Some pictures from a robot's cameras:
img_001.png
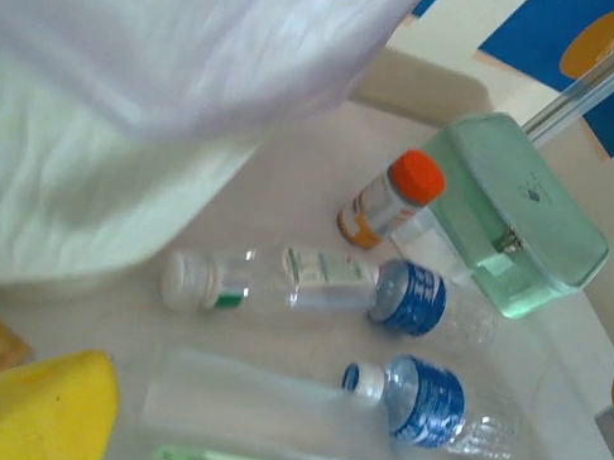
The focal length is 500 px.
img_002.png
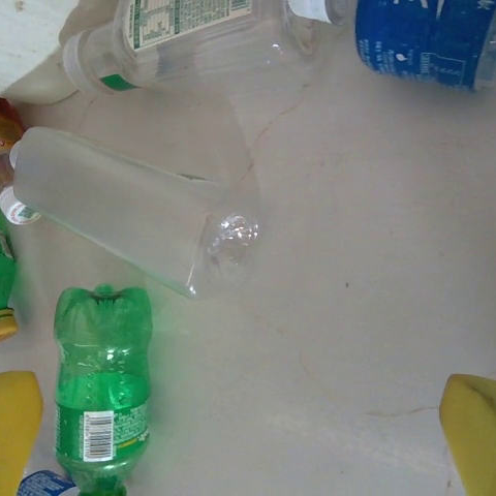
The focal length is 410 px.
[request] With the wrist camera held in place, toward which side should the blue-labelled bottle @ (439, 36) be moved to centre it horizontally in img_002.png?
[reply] left
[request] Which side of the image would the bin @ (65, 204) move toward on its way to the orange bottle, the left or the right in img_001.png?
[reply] right
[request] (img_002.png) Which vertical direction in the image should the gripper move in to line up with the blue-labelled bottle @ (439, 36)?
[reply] up
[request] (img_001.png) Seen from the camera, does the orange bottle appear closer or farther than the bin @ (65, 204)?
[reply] farther
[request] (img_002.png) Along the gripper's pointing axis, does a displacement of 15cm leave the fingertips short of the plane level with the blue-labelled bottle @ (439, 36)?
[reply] no
